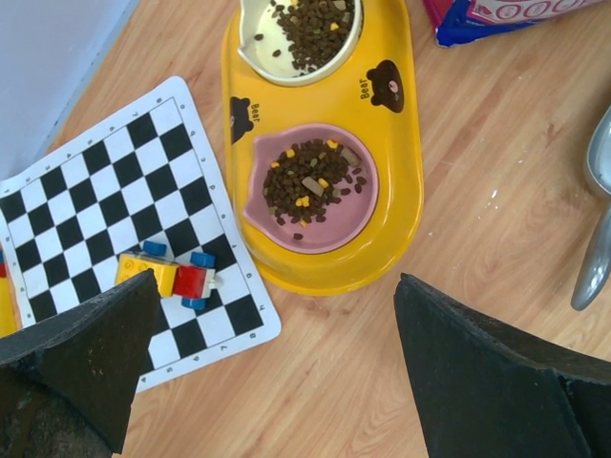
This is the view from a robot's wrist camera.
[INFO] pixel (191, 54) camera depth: 50.0 cm
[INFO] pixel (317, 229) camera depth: 42.5 cm
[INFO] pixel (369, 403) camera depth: 41.7 cm
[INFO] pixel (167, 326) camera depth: 47.3 cm
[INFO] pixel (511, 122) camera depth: 41.1 cm
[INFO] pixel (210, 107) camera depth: 48.8 cm
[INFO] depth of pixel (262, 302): 44.6 cm
